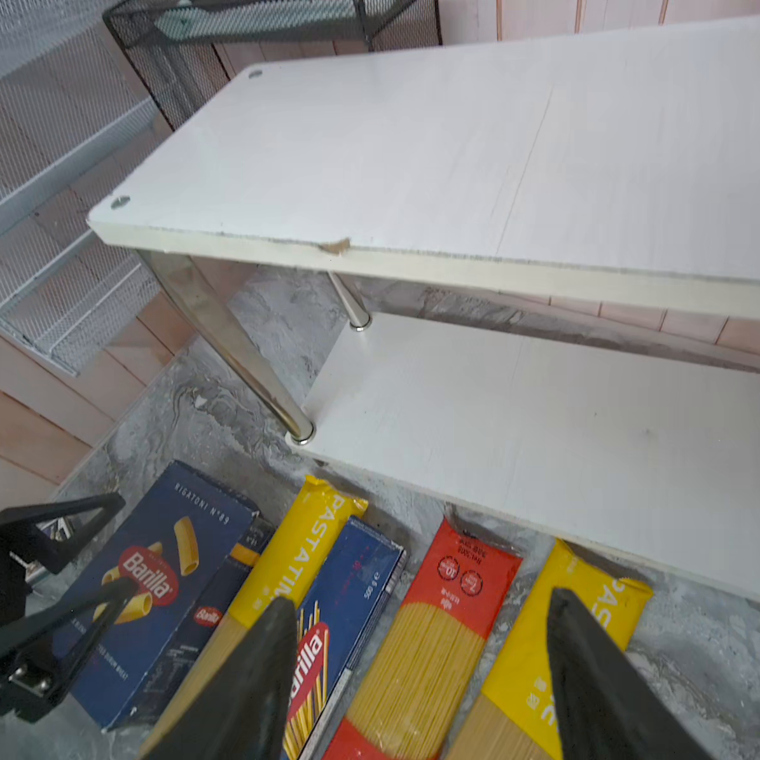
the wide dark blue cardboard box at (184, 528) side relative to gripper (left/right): left
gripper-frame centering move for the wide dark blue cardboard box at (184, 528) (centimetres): left: 24.0; down: 25.3
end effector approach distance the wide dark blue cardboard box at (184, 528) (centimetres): 27.6
